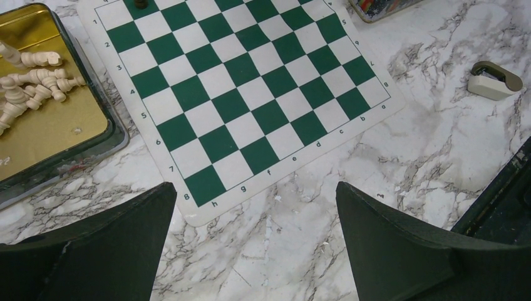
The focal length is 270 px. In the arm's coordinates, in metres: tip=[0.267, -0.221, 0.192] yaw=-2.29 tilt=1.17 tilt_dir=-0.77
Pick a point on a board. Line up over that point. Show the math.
Board: pixel (253, 83)
Spot straight below the gripper: (243, 214)
Error right in the image ≈ 0.009 m
Error up in the image ≈ 0.167 m
Image right, in the arm's axes = (cos(yaw), sin(yaw)) = (cos(-2.29), sin(-2.29)) = (-0.659, -0.752)
Image up, in the arm's axes = (-sin(yaw), cos(yaw)) = (0.752, -0.659)
Move = error right × image right + error up × image up = 0.009 × (-0.659, -0.752) + 0.167 × (0.752, -0.659) = (0.120, -0.117) m
Target = tip + move = (0.267, -0.221) + (0.120, -0.117) = (0.387, -0.338) m
Distance to move = √(0.120² + (-0.117)²) = 0.168 m
Lined up already (within 0.02 m)? 0.168 ≥ 0.02, so no
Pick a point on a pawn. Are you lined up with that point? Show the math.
Pawn: pixel (50, 81)
Spot straight below the gripper: (243, 214)
Error right in the image ≈ -0.225 m
Error up in the image ≈ 0.146 m
Image right, in the arm's axes = (cos(yaw), sin(yaw)) = (cos(-2.29), sin(-2.29)) = (-0.659, -0.752)
Image up, in the arm's axes = (-sin(yaw), cos(yaw)) = (0.752, -0.659)
Move = error right × image right + error up × image up = -0.225 × (-0.659, -0.752) + 0.146 × (0.752, -0.659) = (0.258, 0.073) m
Target = tip + move = (0.267, -0.221) + (0.258, 0.073) = (0.525, -0.148) m
Distance to move = √(0.258² + 0.073²) = 0.268 m
Lined up (within 0.02 m)? 0.268 ≥ 0.02, so no
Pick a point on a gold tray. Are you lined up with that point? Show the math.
Gold tray: pixel (50, 128)
Spot straight below the gripper: (243, 214)
Error right in the image ≈ -0.224 m
Error up in the image ≈ 0.094 m
Image right, in the arm's axes = (cos(yaw), sin(yaw)) = (cos(-2.29), sin(-2.29)) = (-0.659, -0.752)
Image up, in the arm's axes = (-sin(yaw), cos(yaw)) = (0.752, -0.659)
Move = error right × image right + error up × image up = -0.224 × (-0.659, -0.752) + 0.094 × (0.752, -0.659) = (0.218, 0.107) m
Target = tip + move = (0.267, -0.221) + (0.218, 0.107) = (0.485, -0.114) m
Distance to move = √(0.218² + 0.107²) = 0.243 m
Lined up (within 0.02 m)? 0.243 ≥ 0.02, so no
